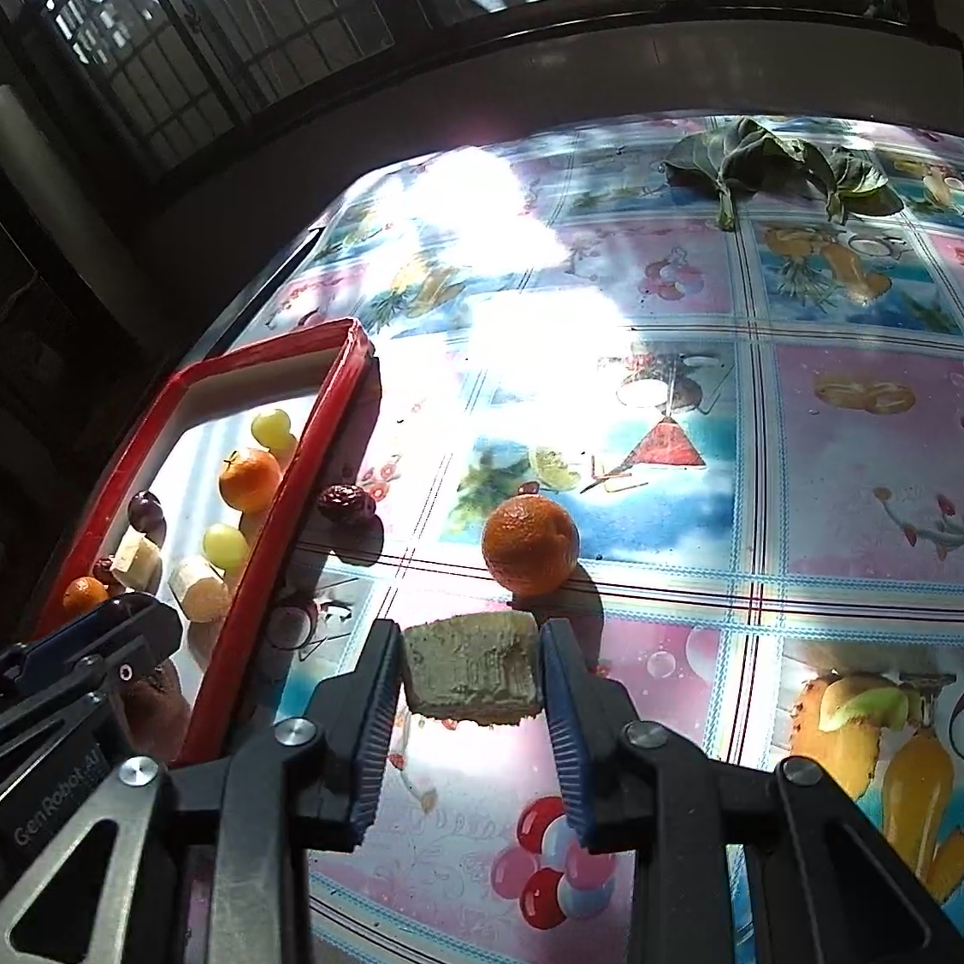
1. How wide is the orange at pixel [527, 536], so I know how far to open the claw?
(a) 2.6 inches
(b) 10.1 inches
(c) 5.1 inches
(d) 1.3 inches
(d) 1.3 inches
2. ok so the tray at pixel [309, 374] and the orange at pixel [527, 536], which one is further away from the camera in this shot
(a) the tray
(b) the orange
(a) the tray
